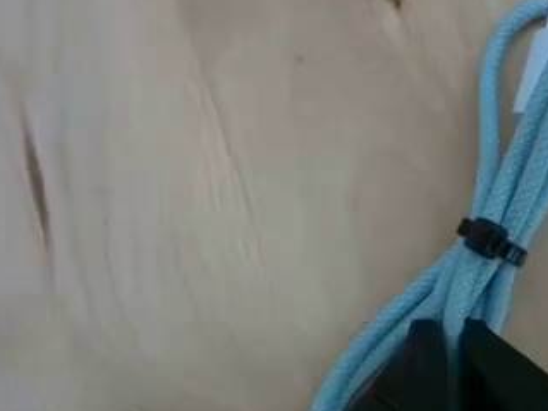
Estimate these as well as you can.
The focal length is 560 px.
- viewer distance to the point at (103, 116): 0.109 m
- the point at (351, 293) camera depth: 0.092 m
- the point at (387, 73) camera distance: 0.097 m
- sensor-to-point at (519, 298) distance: 0.086 m
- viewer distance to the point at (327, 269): 0.094 m
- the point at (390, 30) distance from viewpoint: 0.098 m
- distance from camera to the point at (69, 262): 0.106 m
